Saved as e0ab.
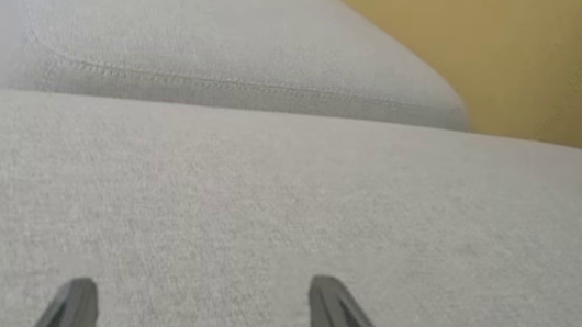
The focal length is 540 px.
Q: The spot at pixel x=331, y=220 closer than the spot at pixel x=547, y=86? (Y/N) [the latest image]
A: Y
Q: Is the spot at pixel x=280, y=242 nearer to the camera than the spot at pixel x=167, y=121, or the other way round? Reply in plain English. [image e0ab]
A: The spot at pixel x=280, y=242 is closest.
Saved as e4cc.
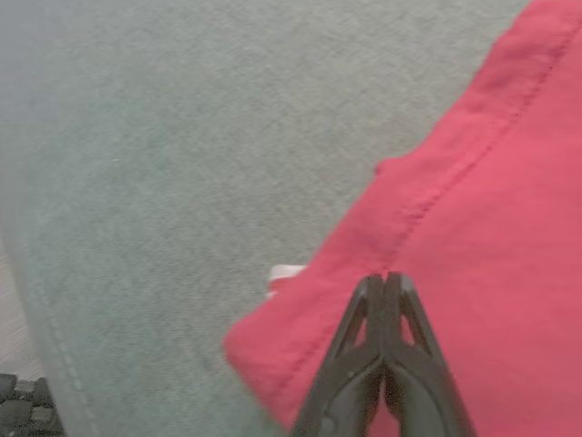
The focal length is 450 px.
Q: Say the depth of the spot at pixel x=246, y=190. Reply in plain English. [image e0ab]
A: Depth: 257 mm.
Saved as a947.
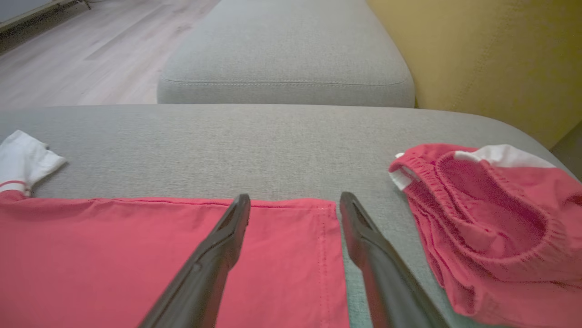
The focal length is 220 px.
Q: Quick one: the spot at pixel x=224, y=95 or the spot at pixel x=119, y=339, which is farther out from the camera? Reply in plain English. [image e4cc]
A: I'd go with the spot at pixel x=224, y=95.
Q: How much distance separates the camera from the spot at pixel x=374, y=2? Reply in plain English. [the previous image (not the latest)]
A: Somewhere near 235 mm.
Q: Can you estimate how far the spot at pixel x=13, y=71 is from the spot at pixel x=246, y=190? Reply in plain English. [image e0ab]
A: It's about 361 mm.
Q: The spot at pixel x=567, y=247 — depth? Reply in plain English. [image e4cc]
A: It's 103 mm away.
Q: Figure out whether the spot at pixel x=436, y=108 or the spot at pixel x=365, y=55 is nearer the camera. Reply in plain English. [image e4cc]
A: The nearer one is the spot at pixel x=436, y=108.
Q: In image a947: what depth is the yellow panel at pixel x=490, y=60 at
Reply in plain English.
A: The depth is 347 mm.
